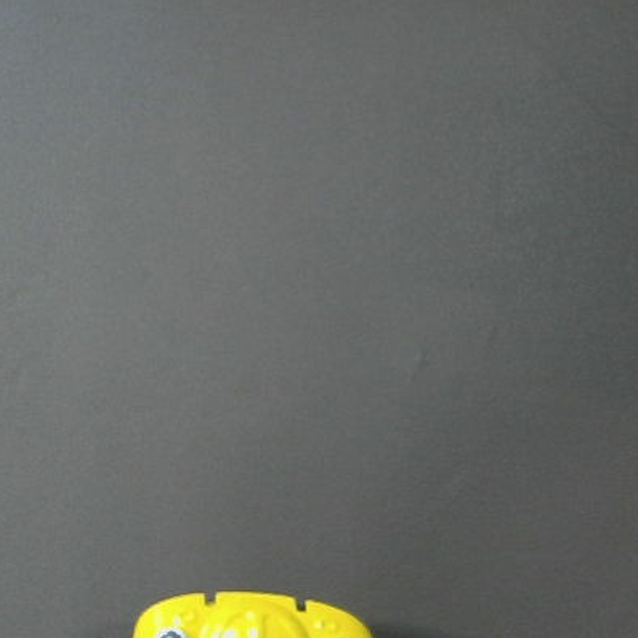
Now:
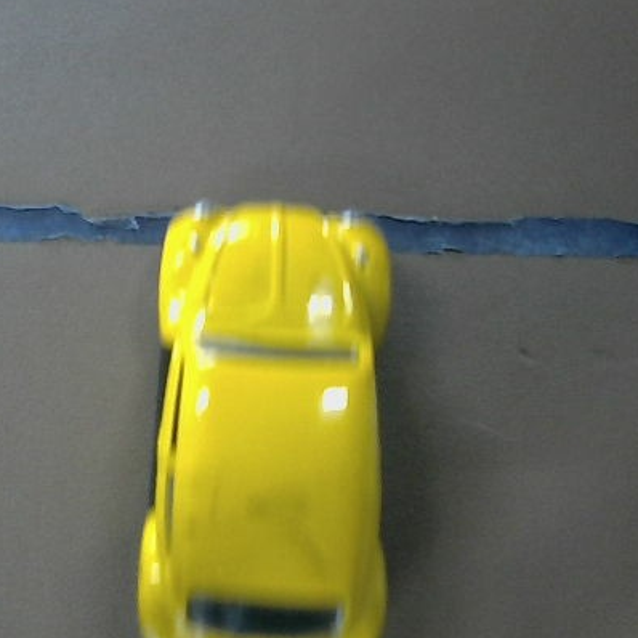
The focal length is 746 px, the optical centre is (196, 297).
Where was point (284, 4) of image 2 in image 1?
[359, 553]
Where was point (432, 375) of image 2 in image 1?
out of view
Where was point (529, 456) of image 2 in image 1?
out of view
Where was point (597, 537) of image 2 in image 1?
out of view
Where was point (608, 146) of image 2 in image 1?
out of view
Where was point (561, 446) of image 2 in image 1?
out of view
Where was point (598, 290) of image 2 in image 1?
out of view
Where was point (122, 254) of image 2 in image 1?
out of view
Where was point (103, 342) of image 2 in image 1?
out of view
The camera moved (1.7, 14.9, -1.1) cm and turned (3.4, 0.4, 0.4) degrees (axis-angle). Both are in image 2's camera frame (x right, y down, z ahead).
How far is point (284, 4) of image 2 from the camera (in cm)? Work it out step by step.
In image 1: (359, 553)
Lens distortion: small
Without the rotation = (359, 553) rotated by (-3.4, -0.4, -0.4) degrees = (359, 602)
Disparity in y = 602 - 4 = 598 px
Pixels from centre = 602 - 297 = 305 px
Depth = (focal length × move down - pixels from centre × move ahead) / disparity = (746 × 14.9 - 305 × (-1.1)) / 598 = (11115.4 - (-335.5)) / 598 = 11450.9 / 598 = 19.1 cm
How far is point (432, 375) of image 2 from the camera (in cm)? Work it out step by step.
In image 1: out of view, so can't triangulate
Depth ≈ 16.7 cm
